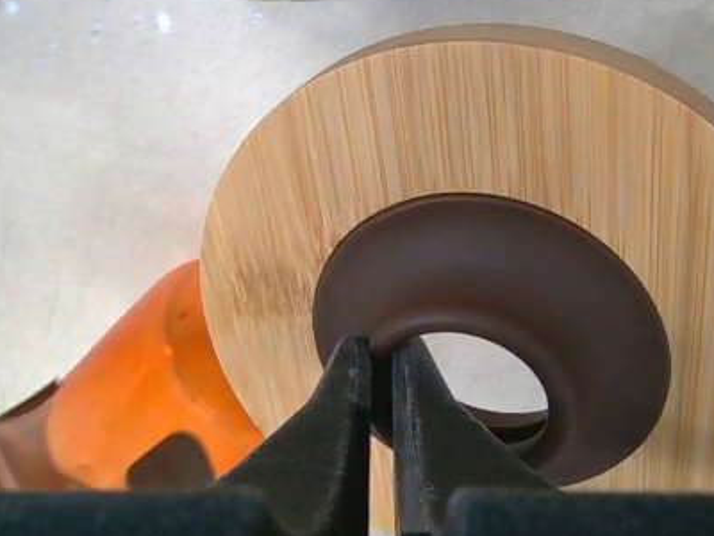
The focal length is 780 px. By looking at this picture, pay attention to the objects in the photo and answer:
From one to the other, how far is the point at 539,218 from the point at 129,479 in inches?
5.60

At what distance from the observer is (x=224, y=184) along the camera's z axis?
147 millimetres

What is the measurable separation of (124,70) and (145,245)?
69mm

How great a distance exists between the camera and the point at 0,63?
1.032ft

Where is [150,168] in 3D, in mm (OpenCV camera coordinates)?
(-79, -38, 301)

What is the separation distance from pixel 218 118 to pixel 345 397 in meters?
0.190

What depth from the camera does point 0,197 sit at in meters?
0.343

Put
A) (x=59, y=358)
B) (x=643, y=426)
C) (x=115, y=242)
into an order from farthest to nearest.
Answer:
(x=59, y=358) → (x=115, y=242) → (x=643, y=426)

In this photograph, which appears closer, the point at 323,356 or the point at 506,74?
the point at 506,74

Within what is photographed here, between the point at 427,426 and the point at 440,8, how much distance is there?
166mm

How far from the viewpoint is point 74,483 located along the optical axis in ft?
0.660

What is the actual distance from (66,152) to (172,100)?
0.061 meters

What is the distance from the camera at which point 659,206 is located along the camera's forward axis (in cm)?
11.8

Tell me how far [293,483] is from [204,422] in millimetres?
166

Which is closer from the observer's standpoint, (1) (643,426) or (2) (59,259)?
(1) (643,426)

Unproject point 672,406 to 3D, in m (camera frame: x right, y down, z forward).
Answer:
(0.055, 0.024, 0.134)

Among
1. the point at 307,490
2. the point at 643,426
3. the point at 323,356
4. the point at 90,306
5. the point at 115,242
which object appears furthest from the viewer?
the point at 90,306

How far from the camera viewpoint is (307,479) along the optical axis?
80mm

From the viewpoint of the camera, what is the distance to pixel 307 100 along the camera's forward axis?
0.432 feet

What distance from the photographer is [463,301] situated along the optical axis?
12.9 cm

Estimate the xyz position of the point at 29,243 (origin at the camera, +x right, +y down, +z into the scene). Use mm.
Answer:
(-144, -11, 346)

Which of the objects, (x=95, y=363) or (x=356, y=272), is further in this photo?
(x=95, y=363)

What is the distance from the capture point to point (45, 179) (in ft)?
1.074
